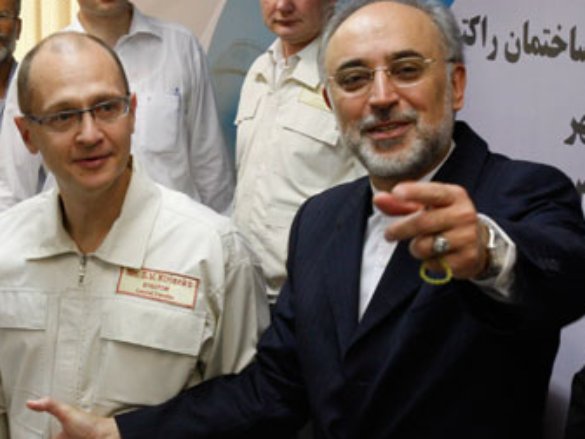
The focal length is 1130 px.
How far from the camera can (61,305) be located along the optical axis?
1.82m

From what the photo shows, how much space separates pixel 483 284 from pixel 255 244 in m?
1.74

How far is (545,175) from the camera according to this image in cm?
168

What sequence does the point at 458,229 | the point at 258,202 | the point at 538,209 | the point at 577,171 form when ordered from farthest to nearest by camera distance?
the point at 258,202 > the point at 577,171 > the point at 538,209 > the point at 458,229

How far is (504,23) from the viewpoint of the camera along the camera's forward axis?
2.77 m

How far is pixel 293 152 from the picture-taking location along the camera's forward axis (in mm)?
3058

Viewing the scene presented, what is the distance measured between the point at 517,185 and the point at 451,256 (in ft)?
1.12

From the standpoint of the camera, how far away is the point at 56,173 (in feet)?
5.98

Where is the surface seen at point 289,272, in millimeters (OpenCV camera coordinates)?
(-5, 86, 1838)

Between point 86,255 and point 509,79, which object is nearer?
point 86,255

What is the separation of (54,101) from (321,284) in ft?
1.71

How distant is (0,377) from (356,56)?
0.83 metres

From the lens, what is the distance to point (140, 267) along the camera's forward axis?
181 centimetres

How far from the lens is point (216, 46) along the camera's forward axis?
13.9ft

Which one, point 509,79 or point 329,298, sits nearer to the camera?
point 329,298

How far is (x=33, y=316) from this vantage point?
5.99 feet

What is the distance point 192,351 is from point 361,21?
57cm

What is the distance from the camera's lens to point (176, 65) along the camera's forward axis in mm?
3601

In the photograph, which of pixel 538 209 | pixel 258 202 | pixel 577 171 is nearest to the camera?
pixel 538 209

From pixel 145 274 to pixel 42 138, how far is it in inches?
11.0

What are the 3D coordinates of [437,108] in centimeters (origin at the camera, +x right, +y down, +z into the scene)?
(21, -16, 169)

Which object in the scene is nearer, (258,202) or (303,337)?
(303,337)

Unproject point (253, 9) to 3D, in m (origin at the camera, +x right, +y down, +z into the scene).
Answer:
(-0.14, -0.74, 4.01)
